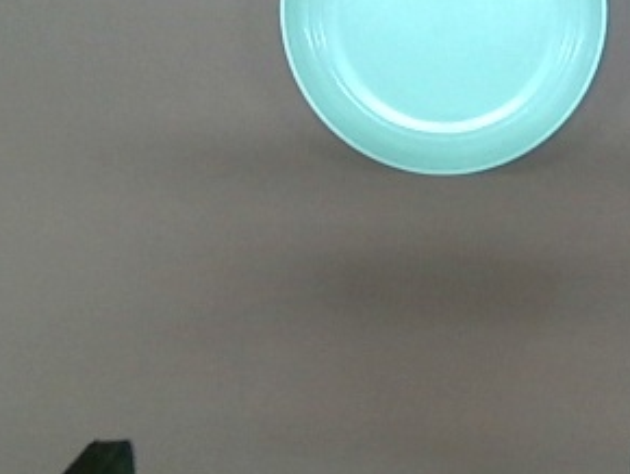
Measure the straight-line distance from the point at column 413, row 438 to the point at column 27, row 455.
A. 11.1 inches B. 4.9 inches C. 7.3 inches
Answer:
A
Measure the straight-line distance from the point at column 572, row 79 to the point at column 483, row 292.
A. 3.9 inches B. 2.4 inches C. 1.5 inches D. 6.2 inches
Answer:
D
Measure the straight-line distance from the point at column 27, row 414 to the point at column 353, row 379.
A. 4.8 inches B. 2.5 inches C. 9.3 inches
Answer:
C
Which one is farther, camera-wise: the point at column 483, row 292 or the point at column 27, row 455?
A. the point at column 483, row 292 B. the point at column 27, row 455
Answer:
B
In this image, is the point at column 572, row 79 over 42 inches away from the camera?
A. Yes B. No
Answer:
B
